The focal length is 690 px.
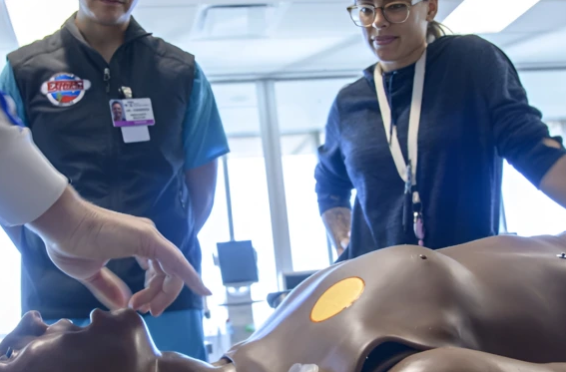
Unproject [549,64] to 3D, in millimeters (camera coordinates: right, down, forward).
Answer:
(2437, -1111, 6610)

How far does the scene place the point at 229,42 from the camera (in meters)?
5.16

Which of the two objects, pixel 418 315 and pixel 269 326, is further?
pixel 269 326

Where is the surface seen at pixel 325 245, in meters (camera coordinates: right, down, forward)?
(0.42, 0.61, 6.97)

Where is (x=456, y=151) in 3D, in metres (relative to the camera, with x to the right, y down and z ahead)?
(0.46, -0.09, 1.90)

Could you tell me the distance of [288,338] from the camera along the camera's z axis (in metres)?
0.99

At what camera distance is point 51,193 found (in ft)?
2.52

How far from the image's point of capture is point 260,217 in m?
6.21

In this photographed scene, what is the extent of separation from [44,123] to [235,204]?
4.98m

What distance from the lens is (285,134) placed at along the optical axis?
7414 millimetres

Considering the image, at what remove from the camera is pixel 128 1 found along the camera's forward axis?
1.87 metres

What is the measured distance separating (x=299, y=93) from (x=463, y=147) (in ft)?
14.7

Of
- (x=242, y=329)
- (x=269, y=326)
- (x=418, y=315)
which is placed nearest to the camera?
(x=418, y=315)

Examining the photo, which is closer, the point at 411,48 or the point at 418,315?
the point at 418,315

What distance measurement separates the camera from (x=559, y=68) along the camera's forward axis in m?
6.69

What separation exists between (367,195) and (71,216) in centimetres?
133

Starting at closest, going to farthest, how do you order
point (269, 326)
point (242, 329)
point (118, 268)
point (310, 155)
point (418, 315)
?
1. point (418, 315)
2. point (269, 326)
3. point (118, 268)
4. point (242, 329)
5. point (310, 155)

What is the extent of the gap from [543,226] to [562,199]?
6.38 metres

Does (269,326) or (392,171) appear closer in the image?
(269,326)

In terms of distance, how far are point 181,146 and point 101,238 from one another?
1114mm

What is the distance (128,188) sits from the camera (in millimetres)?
1759

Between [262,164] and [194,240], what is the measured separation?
4.12 metres

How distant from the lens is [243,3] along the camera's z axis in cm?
463
